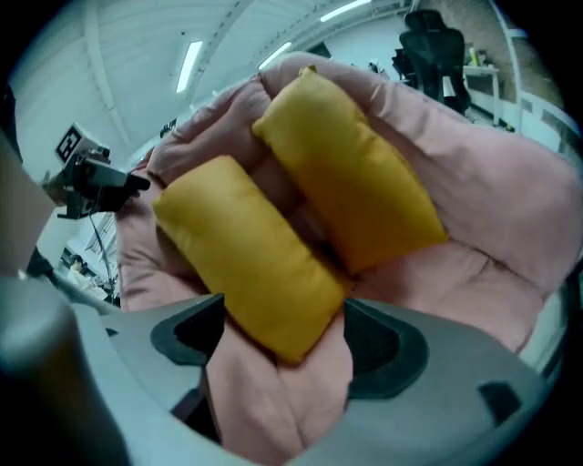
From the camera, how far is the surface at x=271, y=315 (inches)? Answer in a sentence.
In this image, the depth of the surface at x=271, y=315 is roughly 6.3 in.
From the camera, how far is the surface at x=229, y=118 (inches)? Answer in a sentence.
In this image, the depth of the surface at x=229, y=118 is roughly 9.3 in.
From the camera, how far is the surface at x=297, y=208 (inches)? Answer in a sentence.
In this image, the depth of the surface at x=297, y=208 is roughly 12.5 in.
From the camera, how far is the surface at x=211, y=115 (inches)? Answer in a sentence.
In this image, the depth of the surface at x=211, y=115 is roughly 8.9 in.
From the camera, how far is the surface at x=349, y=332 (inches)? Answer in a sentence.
In this image, the depth of the surface at x=349, y=332 is roughly 2.6 in.
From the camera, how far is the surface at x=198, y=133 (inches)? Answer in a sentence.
In this image, the depth of the surface at x=198, y=133 is roughly 9.2 in.
